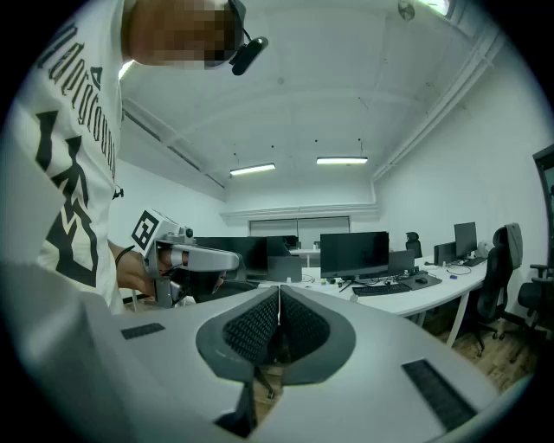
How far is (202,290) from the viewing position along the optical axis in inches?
8.03

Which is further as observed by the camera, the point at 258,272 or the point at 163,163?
the point at 163,163

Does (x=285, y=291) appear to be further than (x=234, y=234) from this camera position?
No

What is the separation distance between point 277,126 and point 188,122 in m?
1.95

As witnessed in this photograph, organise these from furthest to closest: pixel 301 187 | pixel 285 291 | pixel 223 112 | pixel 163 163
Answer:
pixel 301 187
pixel 163 163
pixel 223 112
pixel 285 291

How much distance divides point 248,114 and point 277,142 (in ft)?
3.31

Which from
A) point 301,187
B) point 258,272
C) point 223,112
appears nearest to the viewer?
point 258,272

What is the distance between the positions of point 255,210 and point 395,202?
13.469 ft

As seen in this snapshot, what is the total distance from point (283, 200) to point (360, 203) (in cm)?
244.2

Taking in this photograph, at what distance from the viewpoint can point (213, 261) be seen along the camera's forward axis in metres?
0.18

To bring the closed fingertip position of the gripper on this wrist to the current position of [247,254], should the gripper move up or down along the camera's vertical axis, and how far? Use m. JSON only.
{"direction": "down", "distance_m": 0.254}

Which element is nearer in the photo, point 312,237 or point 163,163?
point 163,163

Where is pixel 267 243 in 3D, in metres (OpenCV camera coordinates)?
(-0.134, 0.241, 1.469)

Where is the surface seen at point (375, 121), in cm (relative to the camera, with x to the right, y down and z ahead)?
(202.6, -214.5, 198.6)

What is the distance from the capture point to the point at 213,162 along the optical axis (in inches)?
141.84

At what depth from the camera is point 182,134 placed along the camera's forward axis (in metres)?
2.17

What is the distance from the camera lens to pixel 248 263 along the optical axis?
1.19 metres

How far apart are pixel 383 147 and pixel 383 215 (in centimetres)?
200.7

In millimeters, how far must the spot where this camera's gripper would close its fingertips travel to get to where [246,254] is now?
1163

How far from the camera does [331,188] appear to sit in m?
3.98

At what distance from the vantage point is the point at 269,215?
432.6cm

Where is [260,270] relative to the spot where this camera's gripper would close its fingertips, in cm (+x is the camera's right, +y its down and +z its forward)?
(-16.6, 39.2, 105.9)

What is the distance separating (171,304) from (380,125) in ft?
12.40

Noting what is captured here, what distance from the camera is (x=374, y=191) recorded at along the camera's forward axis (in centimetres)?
352.1

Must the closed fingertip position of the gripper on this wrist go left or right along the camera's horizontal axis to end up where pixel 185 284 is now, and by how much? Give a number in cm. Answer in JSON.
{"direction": "left", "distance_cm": 16.4}

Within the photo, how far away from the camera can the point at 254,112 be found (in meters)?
2.07

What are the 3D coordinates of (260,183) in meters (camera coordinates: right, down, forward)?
(-0.659, -1.364, 4.478)
